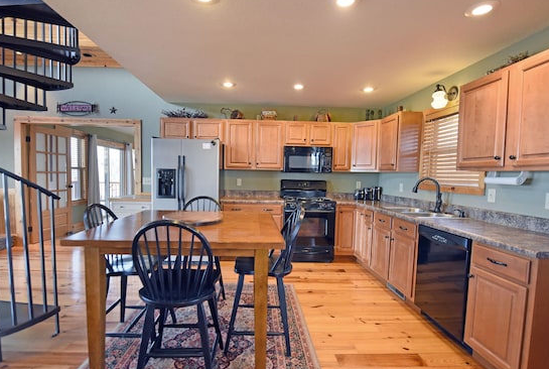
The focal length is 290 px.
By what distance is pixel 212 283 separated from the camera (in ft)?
5.64

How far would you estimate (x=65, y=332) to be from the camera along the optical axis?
2136 millimetres

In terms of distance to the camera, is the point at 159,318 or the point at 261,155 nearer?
the point at 159,318

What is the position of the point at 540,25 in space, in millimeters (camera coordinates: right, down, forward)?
(1940, -1158, 2272)

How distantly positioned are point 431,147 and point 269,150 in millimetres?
2129

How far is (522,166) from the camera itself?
204 centimetres

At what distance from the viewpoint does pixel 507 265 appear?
1.76m

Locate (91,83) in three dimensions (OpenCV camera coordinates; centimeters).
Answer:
(-293, -161, 455)

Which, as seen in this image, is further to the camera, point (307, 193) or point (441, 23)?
point (307, 193)

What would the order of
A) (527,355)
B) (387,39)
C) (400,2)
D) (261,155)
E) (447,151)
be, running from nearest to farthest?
(527,355) → (400,2) → (387,39) → (447,151) → (261,155)

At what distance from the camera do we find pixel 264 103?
462 centimetres

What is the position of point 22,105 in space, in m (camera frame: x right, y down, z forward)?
(-2.36, -0.74, 2.63)

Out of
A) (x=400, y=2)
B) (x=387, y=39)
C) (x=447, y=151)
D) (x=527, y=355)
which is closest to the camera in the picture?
(x=527, y=355)

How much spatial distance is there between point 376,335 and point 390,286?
1.05m

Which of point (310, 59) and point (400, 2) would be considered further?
point (310, 59)

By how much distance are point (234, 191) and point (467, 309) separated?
3458mm

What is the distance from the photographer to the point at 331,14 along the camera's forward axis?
208cm

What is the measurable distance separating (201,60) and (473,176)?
9.38 feet

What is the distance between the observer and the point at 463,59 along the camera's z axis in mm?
2881

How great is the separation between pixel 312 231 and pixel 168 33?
296cm

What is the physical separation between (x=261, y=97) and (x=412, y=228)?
2695mm

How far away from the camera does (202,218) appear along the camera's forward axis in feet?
7.55

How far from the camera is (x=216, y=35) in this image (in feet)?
7.85
